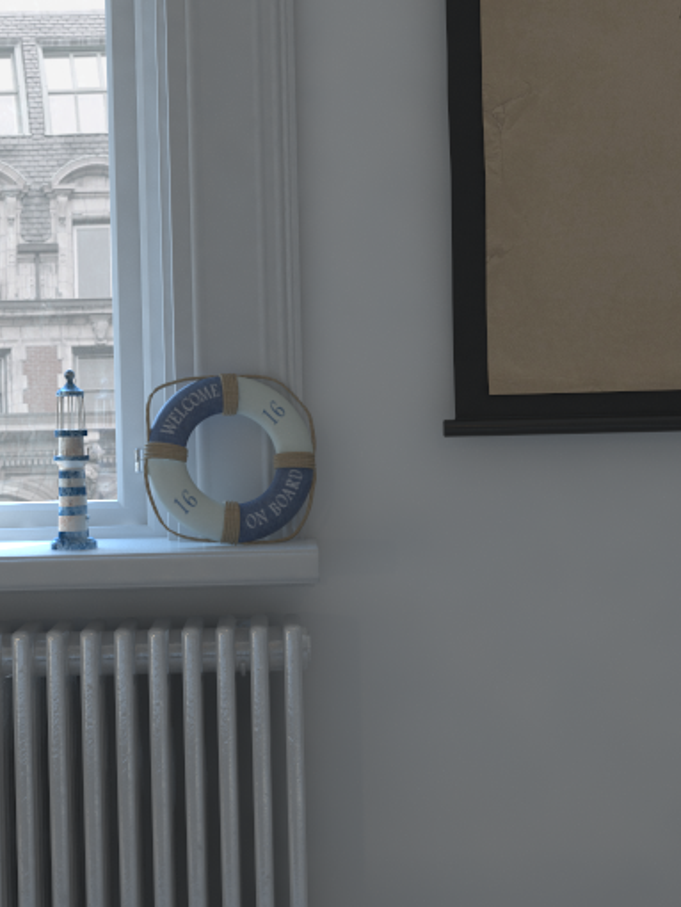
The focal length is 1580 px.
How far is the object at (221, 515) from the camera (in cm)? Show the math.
Edges: (140, 461), (315, 461)
Physical span ≈ 23.1 cm
Apparent span = 315 - 140 = 175 px
Distance = focal length * physical span / apparent span = 1580 * 23.1 / 175 = 208.6 cm
